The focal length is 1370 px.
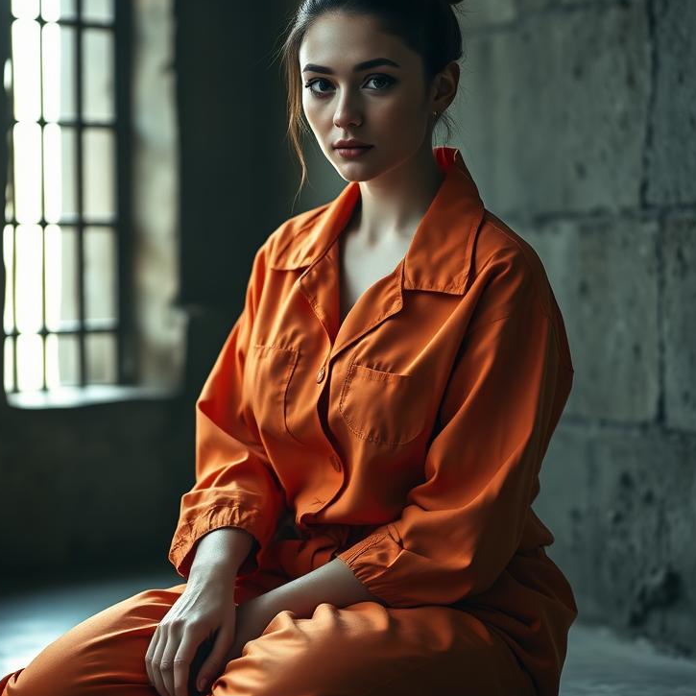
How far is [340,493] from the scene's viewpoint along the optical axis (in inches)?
99.8

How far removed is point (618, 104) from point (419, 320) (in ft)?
4.79

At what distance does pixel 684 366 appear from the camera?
3527mm

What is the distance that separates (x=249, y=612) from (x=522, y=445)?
580 mm

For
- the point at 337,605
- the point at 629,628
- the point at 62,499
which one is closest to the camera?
the point at 337,605

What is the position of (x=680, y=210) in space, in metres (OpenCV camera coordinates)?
(0.86, -0.35, 3.52)

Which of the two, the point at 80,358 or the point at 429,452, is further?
the point at 80,358

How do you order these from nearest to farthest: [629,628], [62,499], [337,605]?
1. [337,605]
2. [629,628]
3. [62,499]

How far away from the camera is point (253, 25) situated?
5199 millimetres

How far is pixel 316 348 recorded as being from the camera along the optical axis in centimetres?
260

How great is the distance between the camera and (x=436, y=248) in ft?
8.36

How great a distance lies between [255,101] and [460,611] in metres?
3.18

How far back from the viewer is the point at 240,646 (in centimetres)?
244

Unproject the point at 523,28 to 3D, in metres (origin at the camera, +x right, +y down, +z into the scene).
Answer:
(0.52, -0.94, 4.03)

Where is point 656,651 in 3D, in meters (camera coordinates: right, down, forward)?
(0.82, 0.81, 3.62)

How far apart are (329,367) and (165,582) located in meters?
2.12

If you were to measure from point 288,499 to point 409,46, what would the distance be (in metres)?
0.89

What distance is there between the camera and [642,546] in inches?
145

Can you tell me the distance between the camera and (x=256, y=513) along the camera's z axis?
2.57 m

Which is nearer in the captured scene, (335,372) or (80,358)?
(335,372)

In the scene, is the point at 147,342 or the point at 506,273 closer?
the point at 506,273

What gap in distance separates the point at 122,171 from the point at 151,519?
4.30 ft

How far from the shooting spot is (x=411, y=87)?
2.52 m
